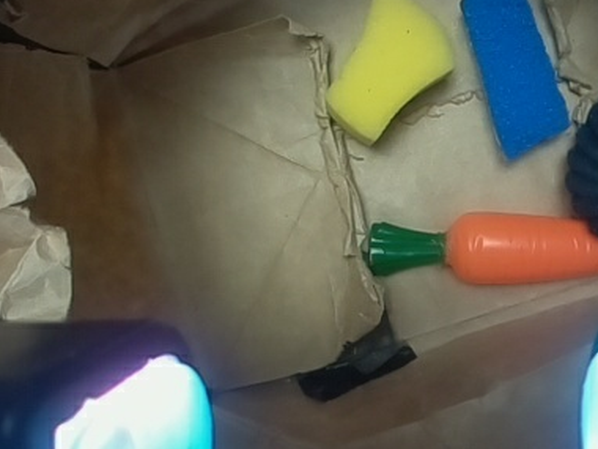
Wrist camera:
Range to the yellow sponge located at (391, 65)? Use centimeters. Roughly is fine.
20 cm
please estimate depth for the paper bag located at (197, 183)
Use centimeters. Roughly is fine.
23 cm
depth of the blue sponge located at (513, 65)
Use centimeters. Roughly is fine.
20 cm
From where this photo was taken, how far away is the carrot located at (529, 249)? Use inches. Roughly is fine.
8 in
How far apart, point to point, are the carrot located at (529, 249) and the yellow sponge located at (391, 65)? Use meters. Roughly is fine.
0.09 m
